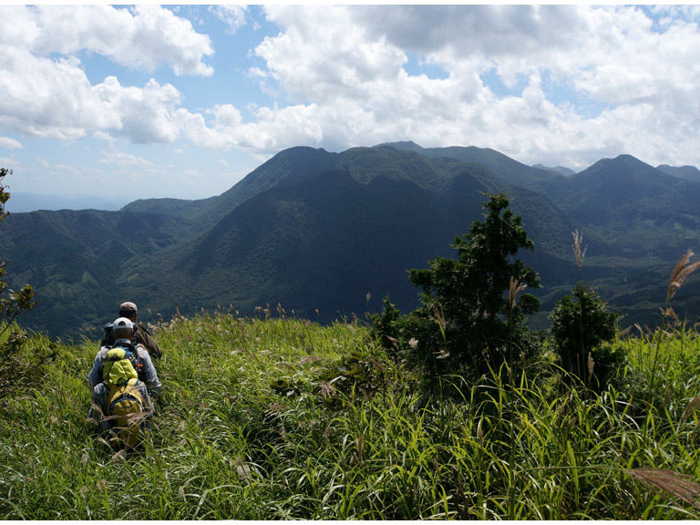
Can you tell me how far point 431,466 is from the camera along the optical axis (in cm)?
281

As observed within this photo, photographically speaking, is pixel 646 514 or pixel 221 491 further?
pixel 221 491

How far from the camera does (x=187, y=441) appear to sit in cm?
360

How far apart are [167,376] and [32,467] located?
2215 mm

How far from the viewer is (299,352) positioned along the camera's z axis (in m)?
6.00

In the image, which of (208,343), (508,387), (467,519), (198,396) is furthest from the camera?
(208,343)

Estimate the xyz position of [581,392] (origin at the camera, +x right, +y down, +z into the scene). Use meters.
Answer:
(1.81, 1.02, 3.33)

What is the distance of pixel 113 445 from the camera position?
13.9 feet

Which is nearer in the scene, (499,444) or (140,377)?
(499,444)

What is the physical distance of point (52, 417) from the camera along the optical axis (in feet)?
12.0

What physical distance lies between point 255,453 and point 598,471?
2.59 meters

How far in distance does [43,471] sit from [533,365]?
402cm

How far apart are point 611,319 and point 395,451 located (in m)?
2.43

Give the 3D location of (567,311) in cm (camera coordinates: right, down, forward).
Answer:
(198, 45, 387)

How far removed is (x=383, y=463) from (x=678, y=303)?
97768 mm

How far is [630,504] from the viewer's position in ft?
7.42

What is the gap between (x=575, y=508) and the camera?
2337 mm

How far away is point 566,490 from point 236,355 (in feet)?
14.0

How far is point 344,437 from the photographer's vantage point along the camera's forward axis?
310 cm

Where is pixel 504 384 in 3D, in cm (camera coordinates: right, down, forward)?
(129, 102, 355)

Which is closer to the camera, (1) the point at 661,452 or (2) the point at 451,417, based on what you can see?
(1) the point at 661,452

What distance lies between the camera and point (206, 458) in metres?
3.08

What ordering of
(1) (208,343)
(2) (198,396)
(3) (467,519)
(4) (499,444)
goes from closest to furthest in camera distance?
1. (3) (467,519)
2. (4) (499,444)
3. (2) (198,396)
4. (1) (208,343)
